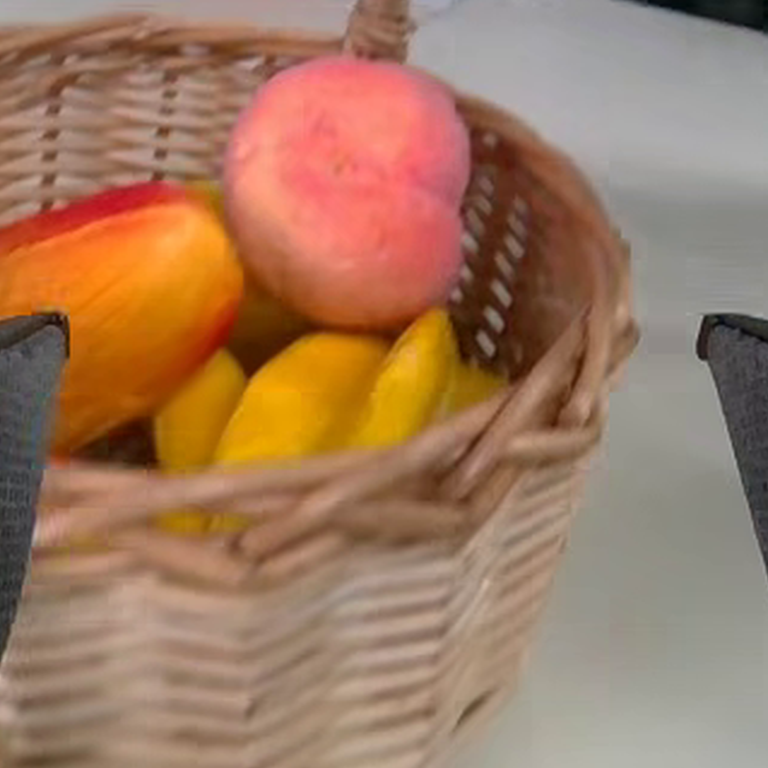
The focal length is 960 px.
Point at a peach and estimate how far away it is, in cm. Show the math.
Location: (345, 155)
Opposite edges: (346, 58), (346, 328)
Size in pixels = 328 − 58 = 270 px
Real size ≈ 6.7 cm
Depth = focal length × real size / size in pixels = 960 × 6.7 / 270 = 23.8 cm
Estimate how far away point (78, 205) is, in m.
0.224
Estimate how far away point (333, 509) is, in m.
0.134
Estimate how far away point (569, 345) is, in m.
0.169
